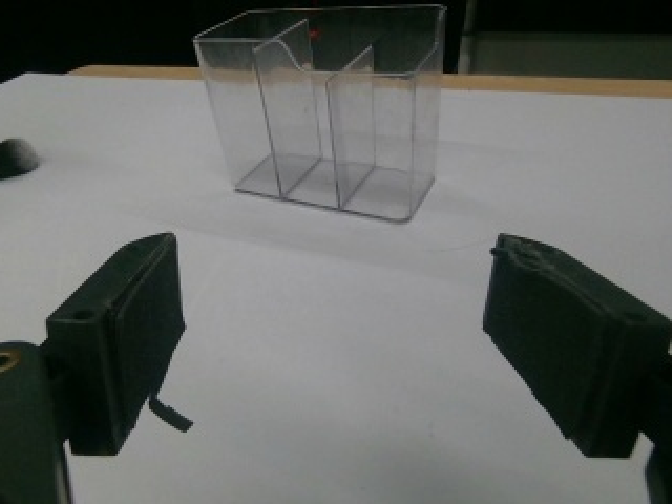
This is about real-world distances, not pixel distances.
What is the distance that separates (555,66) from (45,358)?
67.89 inches

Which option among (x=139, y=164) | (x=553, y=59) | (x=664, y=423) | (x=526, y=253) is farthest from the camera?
(x=553, y=59)

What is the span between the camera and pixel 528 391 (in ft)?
0.588

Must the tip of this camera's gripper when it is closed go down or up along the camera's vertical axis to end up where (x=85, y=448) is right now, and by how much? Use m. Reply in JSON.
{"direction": "down", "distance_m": 0.025}

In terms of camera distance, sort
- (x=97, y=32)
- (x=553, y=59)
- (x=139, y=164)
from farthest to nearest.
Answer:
(x=553, y=59) > (x=97, y=32) > (x=139, y=164)

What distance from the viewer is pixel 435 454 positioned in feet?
0.535

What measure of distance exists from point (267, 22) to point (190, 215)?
0.131 metres

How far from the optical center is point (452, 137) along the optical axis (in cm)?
34.4

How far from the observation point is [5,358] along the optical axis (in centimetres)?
6.4

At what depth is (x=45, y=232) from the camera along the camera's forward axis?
293mm

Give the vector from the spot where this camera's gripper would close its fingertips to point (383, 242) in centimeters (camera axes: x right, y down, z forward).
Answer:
(2.6, -1.2, 14.3)

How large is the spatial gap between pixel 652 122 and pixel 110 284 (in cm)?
37.9

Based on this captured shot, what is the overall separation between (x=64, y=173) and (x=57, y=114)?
6.14 inches

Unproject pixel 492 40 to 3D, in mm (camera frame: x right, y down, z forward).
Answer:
(509, -692, 1535)

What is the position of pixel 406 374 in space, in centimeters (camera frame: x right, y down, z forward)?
(2.8, 5.0, 18.9)

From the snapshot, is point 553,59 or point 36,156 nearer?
point 36,156

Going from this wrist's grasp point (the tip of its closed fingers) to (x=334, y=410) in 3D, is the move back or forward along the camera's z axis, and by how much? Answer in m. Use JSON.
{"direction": "forward", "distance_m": 0.066}

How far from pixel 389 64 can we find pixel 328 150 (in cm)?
6.5

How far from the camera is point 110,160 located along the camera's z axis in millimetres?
370

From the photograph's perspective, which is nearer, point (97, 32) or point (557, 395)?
point (557, 395)

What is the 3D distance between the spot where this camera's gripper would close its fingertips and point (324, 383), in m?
0.089

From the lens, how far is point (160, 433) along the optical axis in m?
0.175

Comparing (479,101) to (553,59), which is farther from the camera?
(553,59)

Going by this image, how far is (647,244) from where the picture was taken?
0.238 meters

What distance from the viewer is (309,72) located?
22.7 centimetres

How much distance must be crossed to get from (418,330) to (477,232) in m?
0.079

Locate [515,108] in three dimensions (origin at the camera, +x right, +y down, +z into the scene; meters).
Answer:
(0.142, -0.114, 0.374)
